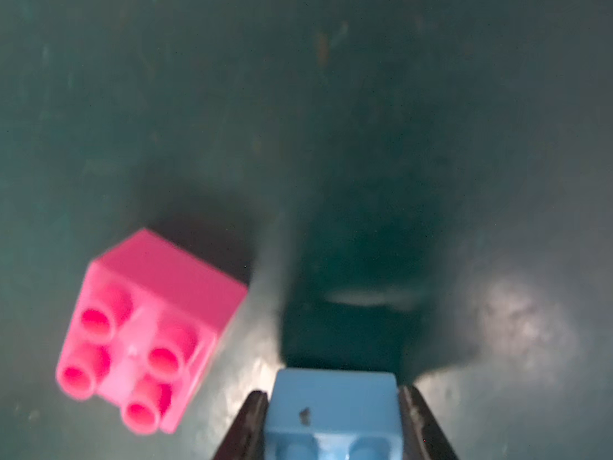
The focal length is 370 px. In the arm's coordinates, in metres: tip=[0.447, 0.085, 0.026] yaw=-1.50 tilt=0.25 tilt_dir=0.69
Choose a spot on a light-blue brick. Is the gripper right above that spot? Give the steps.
Light-blue brick: at (334, 435)
Spot straight below the gripper: (319, 416)
Error right in the image ≈ 0.005 m
Error up in the image ≈ 0.010 m, after correcting for the viewing angle (in raw pixels, the point is below the landing spot)
Image right, in the arm's axes = (cos(yaw), sin(yaw)) = (cos(-1.50), sin(-1.50)) = (0.071, -0.997)
Image up, in the arm's axes = (-sin(yaw), cos(yaw)) = (0.997, 0.071)
Move = error right × image right + error up × image up = 0.005 × (0.071, -0.997) + 0.010 × (0.997, 0.071) = (0.010, -0.004) m
Target = tip + move = (0.447, 0.085) + (0.010, -0.004) = (0.457, 0.081) m
Length of the move = √(0.010² + (-0.004)²) = 0.011 m
Lined up (within 0.02 m)? 0.011 < 0.02, so yes
